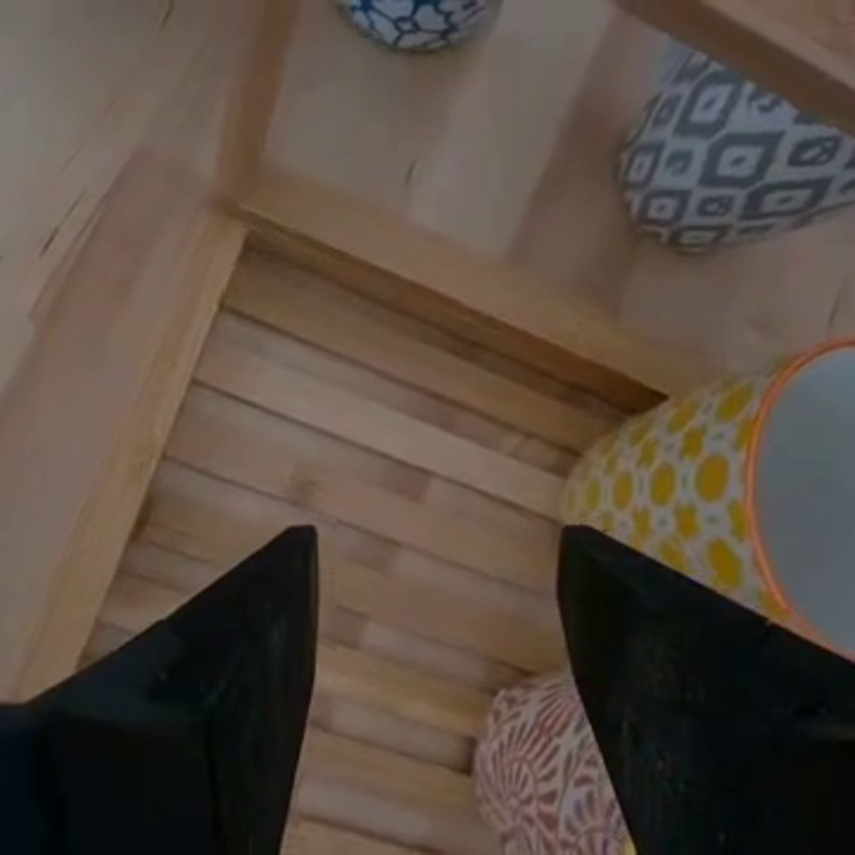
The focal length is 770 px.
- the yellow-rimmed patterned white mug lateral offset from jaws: right 11.5 cm
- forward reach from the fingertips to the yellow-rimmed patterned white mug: 10.9 cm
